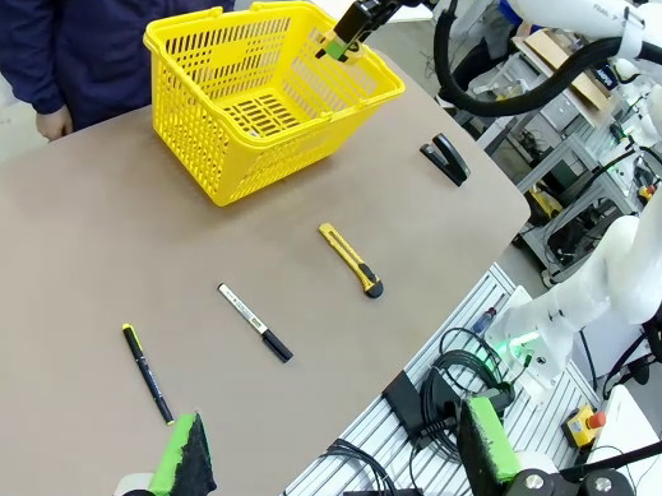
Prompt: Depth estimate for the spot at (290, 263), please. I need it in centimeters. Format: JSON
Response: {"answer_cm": 68.5}

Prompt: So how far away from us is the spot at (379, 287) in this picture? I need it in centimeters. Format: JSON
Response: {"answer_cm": 72.2}

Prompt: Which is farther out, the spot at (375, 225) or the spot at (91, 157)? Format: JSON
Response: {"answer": "spot at (375, 225)"}

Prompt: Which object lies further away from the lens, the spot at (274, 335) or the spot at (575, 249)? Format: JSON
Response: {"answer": "spot at (575, 249)"}

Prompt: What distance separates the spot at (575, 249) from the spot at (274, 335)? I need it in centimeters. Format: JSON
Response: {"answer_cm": 232.4}

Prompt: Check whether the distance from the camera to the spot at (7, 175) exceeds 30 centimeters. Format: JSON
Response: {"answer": true}

